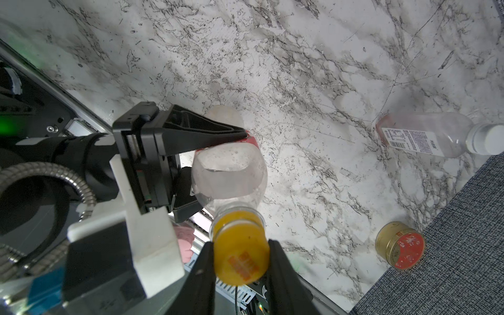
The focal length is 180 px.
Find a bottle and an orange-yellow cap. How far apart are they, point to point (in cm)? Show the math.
Bottle: pixel (445, 135), depth: about 26.7 cm
Orange-yellow cap: pixel (240, 243), depth: about 8.1 cm
Gap across the image: about 31.2 cm
Depth gap = 26.7 - 8.1 = 18.6 cm
Straight-line distance = sqrt(gap across the image^2 + depth gap^2) = sqrt(31.2^2 + 18.6^2) = 36.3 cm
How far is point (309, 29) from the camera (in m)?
0.319
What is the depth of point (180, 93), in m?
0.301
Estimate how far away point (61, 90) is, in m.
0.272
